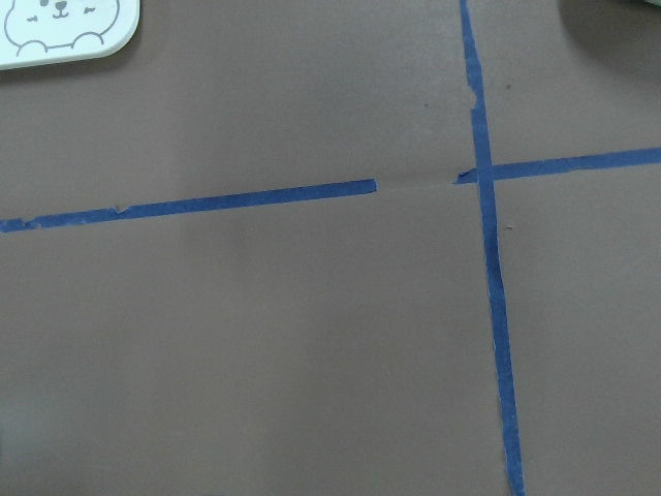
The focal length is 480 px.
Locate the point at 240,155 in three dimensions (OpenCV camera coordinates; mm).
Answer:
(-67, -66, 347)

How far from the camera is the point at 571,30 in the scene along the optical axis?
0.318 m

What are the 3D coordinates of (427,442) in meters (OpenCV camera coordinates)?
(0.062, 0.127, 0.309)

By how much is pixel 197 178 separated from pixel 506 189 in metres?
0.217

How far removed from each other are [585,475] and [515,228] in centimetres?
15.8

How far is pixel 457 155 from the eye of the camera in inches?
12.69

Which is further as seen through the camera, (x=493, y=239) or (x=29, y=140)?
(x=29, y=140)

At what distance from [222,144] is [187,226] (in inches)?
2.59

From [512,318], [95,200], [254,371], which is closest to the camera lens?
[512,318]

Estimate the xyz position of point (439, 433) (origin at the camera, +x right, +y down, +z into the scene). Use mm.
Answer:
(69, 121, 308)

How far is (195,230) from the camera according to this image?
1.139 feet

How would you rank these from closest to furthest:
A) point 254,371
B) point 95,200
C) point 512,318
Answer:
1. point 512,318
2. point 254,371
3. point 95,200

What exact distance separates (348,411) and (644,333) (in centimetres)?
19.3

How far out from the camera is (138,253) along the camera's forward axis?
1.157 ft

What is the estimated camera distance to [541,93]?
317 millimetres

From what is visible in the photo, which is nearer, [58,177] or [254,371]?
[254,371]

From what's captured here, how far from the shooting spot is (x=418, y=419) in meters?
0.311

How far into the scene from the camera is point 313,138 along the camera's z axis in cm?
33.9

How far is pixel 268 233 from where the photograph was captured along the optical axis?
0.339m

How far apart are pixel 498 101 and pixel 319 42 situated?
13.3cm

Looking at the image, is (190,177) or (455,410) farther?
(190,177)

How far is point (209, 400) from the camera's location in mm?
334

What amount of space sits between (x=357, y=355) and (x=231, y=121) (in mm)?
191
